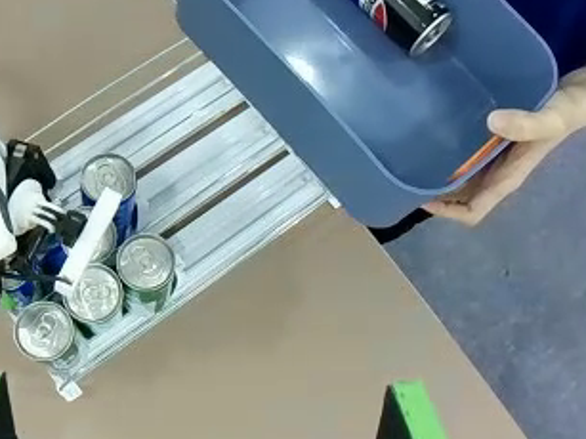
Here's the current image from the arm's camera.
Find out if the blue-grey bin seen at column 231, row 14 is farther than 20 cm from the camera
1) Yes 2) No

1

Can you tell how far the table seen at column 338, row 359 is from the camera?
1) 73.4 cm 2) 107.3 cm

1

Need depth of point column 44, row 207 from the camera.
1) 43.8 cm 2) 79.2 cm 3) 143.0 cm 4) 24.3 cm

1

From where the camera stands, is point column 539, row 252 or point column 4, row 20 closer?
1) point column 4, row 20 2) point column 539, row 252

1

